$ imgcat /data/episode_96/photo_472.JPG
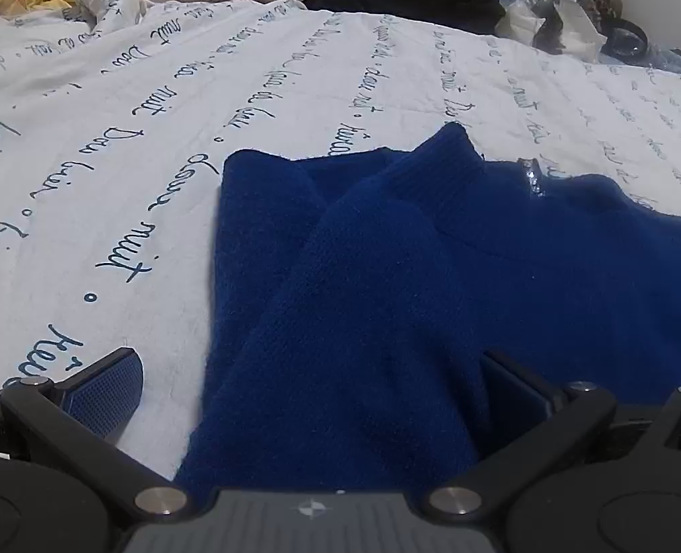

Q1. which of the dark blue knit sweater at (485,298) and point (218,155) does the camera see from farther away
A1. point (218,155)

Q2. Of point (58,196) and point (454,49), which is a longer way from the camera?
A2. point (454,49)

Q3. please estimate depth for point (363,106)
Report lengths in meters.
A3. roughly 0.329 meters

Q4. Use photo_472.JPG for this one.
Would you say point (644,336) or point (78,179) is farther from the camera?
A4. point (78,179)

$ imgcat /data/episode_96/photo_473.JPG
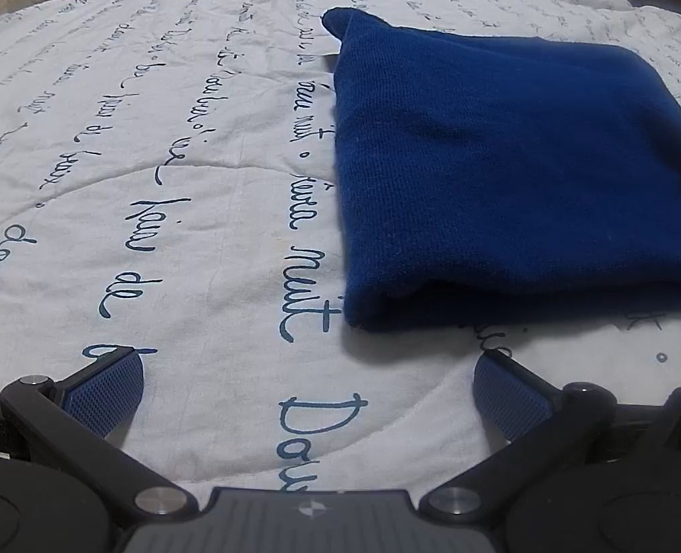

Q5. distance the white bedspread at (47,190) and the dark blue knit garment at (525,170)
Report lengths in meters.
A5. roughly 0.221 meters

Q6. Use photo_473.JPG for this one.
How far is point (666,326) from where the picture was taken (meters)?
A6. roughly 0.168 meters

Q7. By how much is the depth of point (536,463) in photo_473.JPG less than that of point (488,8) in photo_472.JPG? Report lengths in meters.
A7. 0.572 meters

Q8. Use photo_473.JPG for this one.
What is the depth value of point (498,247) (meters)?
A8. roughly 0.157 meters

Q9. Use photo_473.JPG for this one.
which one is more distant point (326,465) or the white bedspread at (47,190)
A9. the white bedspread at (47,190)

